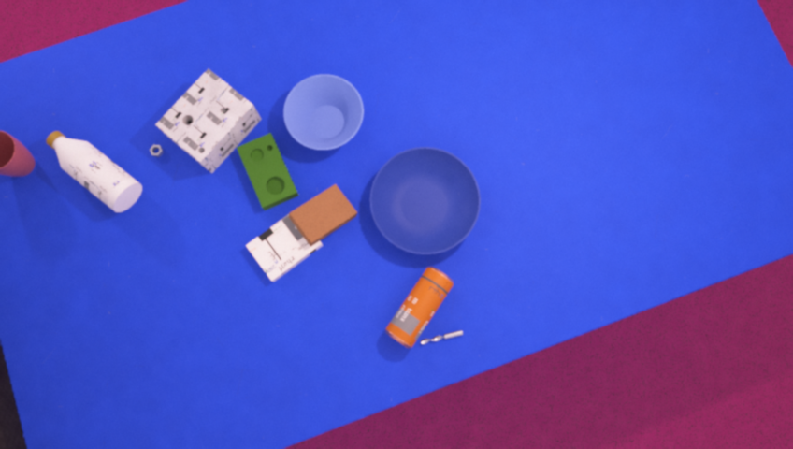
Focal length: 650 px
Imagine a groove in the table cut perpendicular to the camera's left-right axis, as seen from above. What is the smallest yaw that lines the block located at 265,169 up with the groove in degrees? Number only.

24

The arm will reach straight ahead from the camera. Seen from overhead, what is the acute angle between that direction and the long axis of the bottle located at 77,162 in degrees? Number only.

51

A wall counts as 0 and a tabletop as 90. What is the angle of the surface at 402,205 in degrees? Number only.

88

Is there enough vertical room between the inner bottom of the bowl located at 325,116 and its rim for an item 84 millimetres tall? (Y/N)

N

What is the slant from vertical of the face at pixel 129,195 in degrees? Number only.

0

